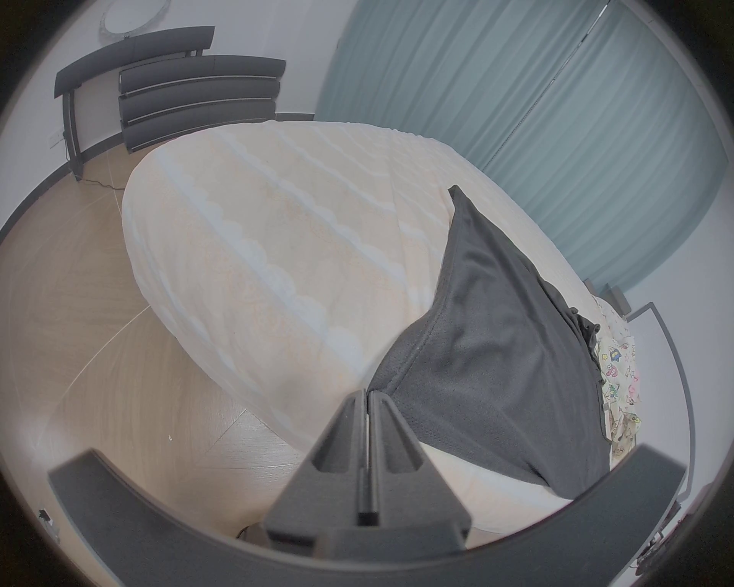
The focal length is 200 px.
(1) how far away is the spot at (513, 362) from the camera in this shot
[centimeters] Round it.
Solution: 17cm, roughly.
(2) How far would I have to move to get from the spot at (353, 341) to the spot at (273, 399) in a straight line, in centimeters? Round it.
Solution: Straight line: 6cm.
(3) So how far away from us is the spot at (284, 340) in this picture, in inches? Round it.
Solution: 4in from the camera.
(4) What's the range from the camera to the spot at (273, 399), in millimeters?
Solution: Its depth is about 111mm.
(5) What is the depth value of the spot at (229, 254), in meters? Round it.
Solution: About 0.12m from the camera.
